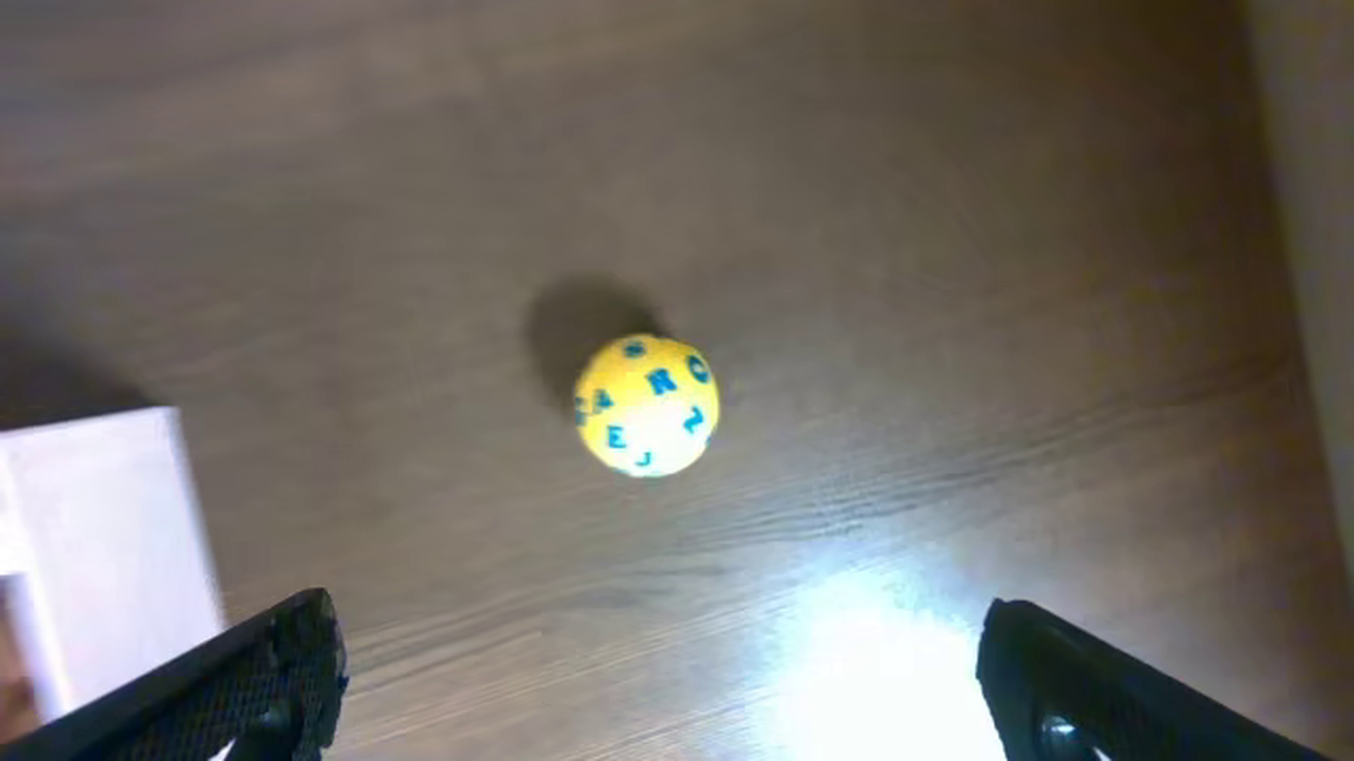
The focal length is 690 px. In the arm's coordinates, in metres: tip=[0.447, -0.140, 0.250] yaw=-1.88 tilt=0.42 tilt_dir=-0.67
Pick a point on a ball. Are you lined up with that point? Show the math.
Ball: at (646, 392)
Going straight down, the gripper lands at: (599, 440)
Gap right in the image: about 0.018 m
Gap up in the image: about 0.022 m
Image right, in the arm's axes = (cos(yaw), sin(yaw)) = (cos(-1.88), sin(-1.88)) = (-0.304, -0.953)
Image up, in the arm's axes = (-sin(yaw), cos(yaw)) = (0.953, -0.304)
Move = gap right * image right + gap up * image up = 0.018 * (-0.304, -0.953) + 0.022 * (0.953, -0.304) = (0.015, -0.024) m
New position = tip + move = (0.447, -0.140) + (0.015, -0.024) = (0.462, -0.164) m
Distance to move = sqrt(0.015^2 + (-0.024)^2) = 0.028 m
Lined up (within 0.02 m)? 0.028 >= 0.02, so no
